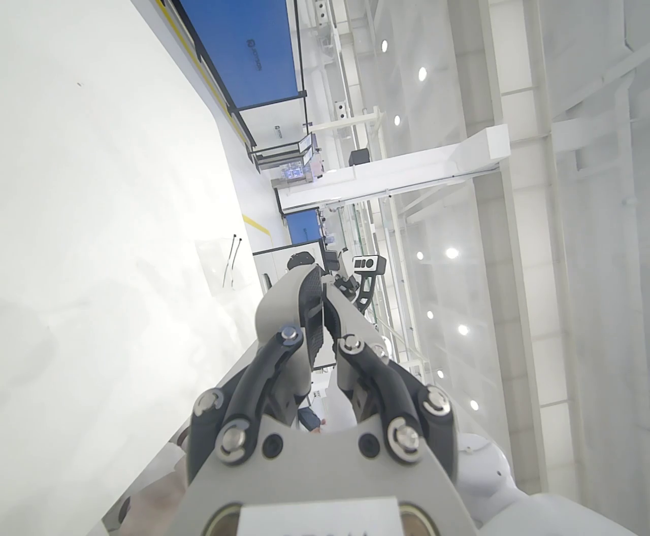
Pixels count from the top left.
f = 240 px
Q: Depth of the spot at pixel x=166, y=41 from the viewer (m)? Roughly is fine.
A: 1.36 m
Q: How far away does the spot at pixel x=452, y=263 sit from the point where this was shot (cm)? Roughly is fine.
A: 366 cm
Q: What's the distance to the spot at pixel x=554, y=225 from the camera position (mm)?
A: 2391 mm
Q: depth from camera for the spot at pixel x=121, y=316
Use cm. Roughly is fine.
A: 21 cm
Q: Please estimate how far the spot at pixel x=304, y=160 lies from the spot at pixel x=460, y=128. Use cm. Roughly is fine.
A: 217 cm
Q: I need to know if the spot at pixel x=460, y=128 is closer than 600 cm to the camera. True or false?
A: true
